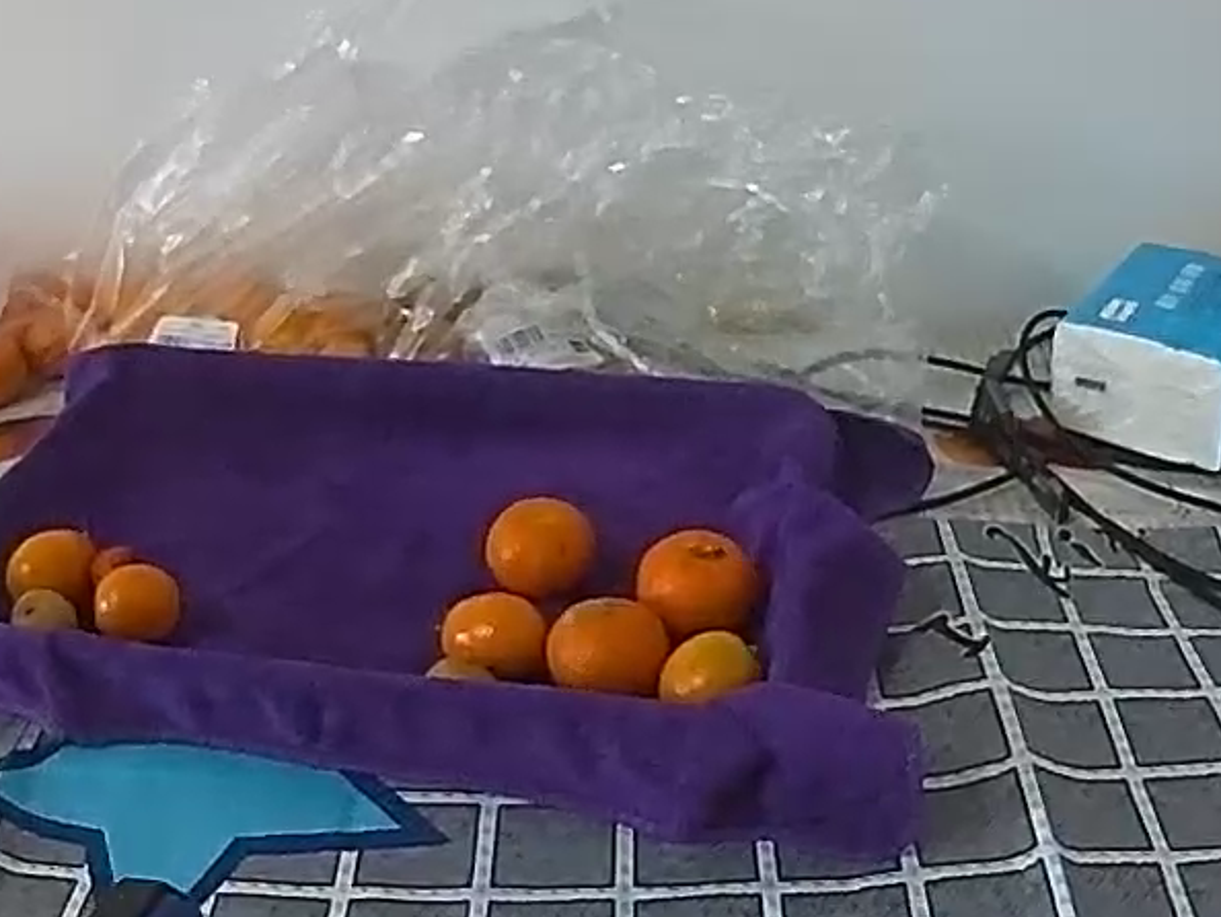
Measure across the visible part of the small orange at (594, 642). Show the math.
True size: about 4.1 cm
Edge pixels: (546, 637), (669, 651)
Size in the image = sqrt((669 - 546)^2 + (651 - 637)^2) = 124 px
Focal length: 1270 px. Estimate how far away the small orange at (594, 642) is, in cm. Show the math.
Depth = focal length * true size / size in the image = 1270 * 4.1 / 124 = 42.0 cm
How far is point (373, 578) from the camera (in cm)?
47.5
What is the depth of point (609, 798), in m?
0.384
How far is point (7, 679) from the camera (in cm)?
39.0
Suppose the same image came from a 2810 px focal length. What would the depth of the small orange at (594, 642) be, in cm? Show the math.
Depth = focal length * true size / size in the image = 2810 * 4.1 / 124 = 92.9 cm
